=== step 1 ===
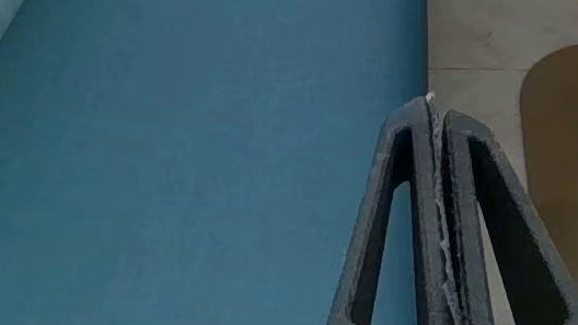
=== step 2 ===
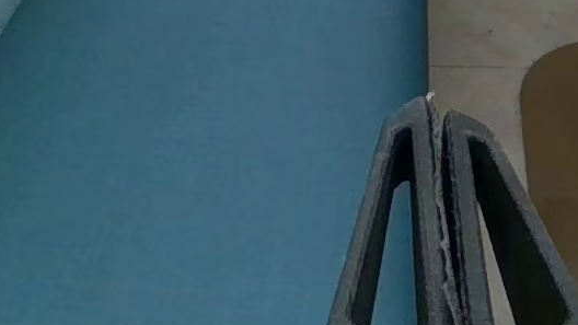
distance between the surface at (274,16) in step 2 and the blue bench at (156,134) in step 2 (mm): 221
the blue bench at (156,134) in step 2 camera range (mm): 738
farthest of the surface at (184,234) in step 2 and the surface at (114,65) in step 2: surface at (114,65) in step 2
